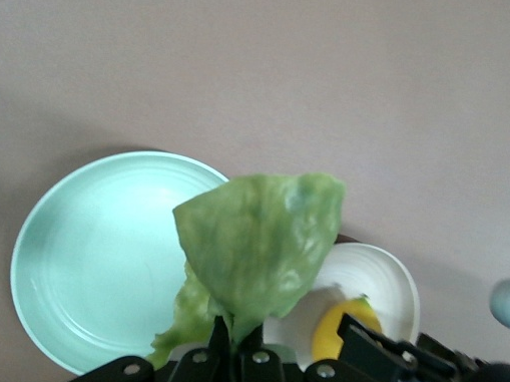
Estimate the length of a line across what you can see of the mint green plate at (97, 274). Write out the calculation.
Real size: about 17.5 cm
Edge pixels: (62, 365), (143, 151)
Apparent size = sqrt((143 - 62)^2 + (365 - 151)^2) = 229 px
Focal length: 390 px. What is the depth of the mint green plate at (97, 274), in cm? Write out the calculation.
Distance from the camera = focal length * real size / apparent size = 390 * 17.5 / 229 = 29.8 cm
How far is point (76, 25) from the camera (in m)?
0.279
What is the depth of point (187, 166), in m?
0.302
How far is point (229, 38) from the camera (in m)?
0.316
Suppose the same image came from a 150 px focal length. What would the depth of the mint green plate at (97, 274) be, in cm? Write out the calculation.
Distance from the camera = focal length * real size / apparent size = 150 * 17.5 / 229 = 11.5 cm
